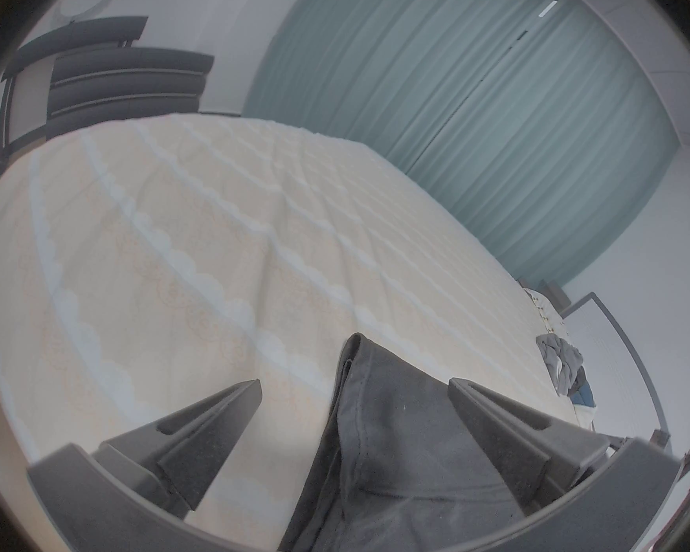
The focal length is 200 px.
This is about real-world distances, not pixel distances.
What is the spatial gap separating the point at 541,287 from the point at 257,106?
9.879 ft

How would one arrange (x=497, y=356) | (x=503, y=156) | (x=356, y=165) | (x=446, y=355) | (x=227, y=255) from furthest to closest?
(x=503, y=156) → (x=356, y=165) → (x=497, y=356) → (x=446, y=355) → (x=227, y=255)

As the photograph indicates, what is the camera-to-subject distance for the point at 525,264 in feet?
4.373

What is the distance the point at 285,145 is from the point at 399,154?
1225 millimetres

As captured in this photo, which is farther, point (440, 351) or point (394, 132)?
point (394, 132)

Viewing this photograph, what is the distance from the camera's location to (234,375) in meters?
0.096

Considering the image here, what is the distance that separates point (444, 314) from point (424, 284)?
0.053 meters

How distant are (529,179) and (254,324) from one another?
1783 millimetres

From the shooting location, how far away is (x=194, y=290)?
11.2 cm

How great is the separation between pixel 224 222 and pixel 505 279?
45.30 inches

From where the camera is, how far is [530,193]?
1080mm

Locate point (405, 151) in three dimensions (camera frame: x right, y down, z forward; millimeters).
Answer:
(424, -890, 1290)

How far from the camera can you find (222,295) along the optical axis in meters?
0.121

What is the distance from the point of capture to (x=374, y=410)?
117 mm

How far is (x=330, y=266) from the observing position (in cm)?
20.1

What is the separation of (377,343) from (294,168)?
0.300 meters

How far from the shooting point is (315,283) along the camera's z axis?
177 millimetres

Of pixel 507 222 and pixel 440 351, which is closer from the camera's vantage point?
pixel 440 351

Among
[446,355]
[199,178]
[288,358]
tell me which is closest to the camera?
[288,358]

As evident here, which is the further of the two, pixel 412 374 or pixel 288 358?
pixel 412 374

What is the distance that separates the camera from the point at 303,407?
0.348ft

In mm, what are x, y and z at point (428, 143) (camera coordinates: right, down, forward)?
(571, -926, 1205)

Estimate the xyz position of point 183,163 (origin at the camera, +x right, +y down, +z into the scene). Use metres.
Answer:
(-0.180, -0.126, 0.175)
